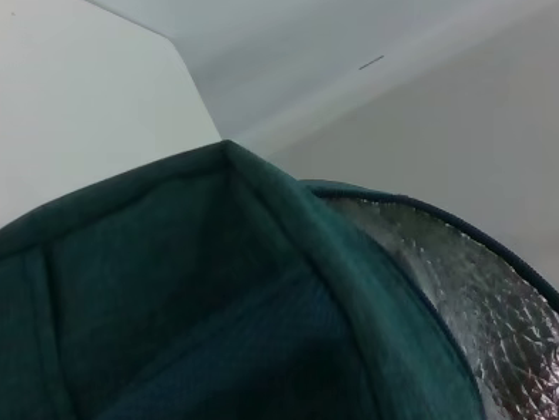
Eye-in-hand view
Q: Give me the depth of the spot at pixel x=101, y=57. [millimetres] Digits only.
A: 645
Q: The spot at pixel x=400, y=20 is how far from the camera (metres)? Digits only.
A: 1.129
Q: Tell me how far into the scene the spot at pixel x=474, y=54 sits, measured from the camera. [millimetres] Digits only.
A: 1513
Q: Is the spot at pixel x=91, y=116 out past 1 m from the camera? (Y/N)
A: N.
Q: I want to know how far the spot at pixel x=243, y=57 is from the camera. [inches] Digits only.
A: 38.6
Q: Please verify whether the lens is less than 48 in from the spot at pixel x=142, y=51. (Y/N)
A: Y.
